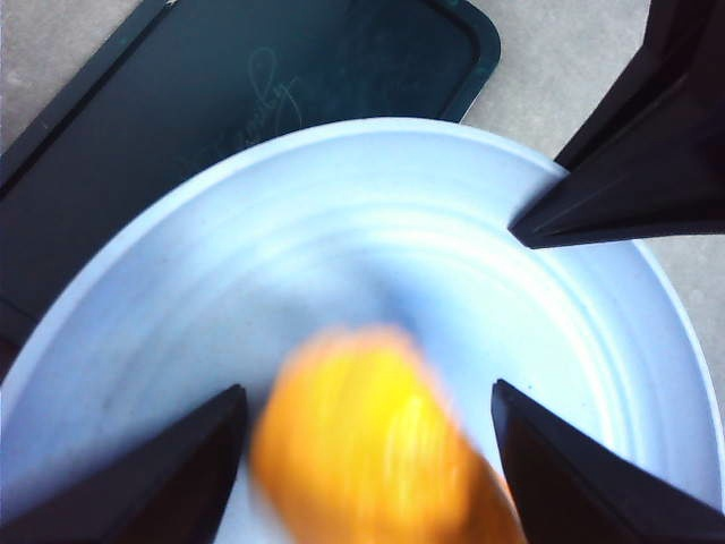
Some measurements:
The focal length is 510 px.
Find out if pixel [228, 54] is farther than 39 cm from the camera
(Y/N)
N
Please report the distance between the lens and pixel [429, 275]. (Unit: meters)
0.159 m
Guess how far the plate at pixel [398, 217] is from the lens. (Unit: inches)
5.9 in
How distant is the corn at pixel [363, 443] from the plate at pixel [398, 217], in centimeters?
6.9 cm
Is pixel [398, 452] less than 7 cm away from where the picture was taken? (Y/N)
N
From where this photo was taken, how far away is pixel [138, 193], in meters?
0.244 m
